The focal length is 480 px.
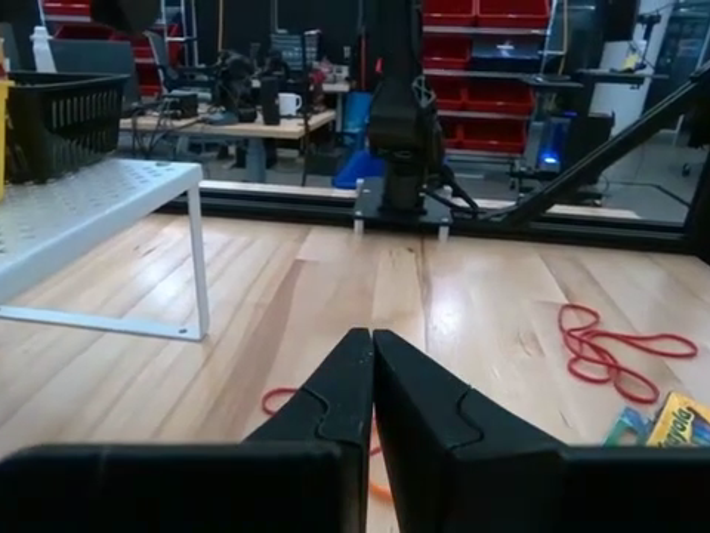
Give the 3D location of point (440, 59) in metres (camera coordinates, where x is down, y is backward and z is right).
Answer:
(-1.560, -3.662, 0.637)

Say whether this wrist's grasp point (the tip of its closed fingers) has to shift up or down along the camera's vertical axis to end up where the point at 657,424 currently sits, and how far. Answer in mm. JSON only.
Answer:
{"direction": "down", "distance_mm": 67}

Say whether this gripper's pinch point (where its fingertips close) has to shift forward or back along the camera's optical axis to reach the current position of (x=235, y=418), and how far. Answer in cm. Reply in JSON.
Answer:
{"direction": "forward", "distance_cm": 18.6}

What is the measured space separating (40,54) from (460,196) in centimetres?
230.0

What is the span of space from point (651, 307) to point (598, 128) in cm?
339.0

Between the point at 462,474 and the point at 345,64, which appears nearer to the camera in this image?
the point at 462,474

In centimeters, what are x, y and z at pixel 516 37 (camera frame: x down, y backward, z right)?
(-165.5, -352.8, 116.7)

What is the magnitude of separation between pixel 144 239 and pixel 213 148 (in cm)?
304.6

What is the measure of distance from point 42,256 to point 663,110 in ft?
1.999

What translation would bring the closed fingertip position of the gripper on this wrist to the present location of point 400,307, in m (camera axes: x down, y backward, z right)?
(0.017, -0.330, 0.036)

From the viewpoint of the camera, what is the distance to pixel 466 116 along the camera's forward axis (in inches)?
146.89

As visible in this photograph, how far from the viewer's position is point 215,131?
1798 millimetres

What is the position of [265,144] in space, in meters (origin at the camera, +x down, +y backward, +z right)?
(-0.545, -2.127, -0.403)

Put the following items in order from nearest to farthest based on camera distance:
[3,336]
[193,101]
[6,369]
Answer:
[6,369] → [3,336] → [193,101]

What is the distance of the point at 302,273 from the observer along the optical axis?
0.496 m

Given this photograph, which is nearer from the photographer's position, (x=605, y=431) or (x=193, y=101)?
(x=605, y=431)

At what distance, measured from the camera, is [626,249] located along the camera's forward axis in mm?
606

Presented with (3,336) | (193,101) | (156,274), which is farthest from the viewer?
(193,101)

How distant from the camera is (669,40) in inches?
138.75

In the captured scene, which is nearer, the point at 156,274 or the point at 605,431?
the point at 605,431

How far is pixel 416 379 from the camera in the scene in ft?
0.258

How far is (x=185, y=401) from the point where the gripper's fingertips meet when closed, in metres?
0.238

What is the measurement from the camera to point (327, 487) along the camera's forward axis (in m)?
0.035

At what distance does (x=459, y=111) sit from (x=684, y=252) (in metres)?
3.375

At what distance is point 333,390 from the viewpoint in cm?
7.4

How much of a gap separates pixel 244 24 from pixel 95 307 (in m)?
3.511

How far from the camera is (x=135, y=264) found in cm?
49.4
